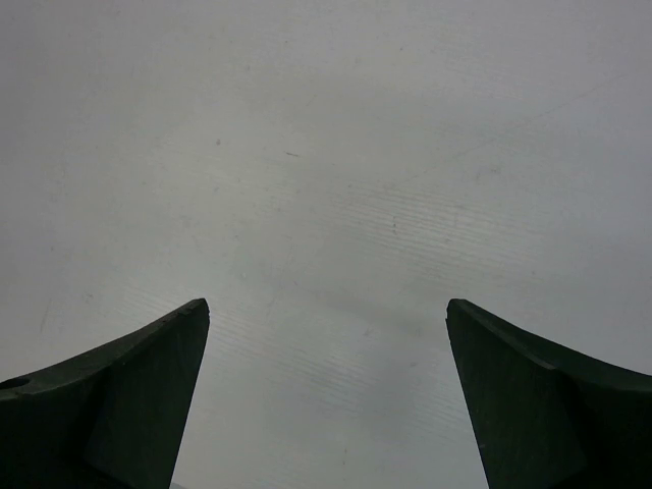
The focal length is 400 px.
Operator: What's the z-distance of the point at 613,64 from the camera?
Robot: Around 27.4 cm
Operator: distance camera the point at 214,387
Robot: Around 30.6 cm
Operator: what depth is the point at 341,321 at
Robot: Around 29.3 cm
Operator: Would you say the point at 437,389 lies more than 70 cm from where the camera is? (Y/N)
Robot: N
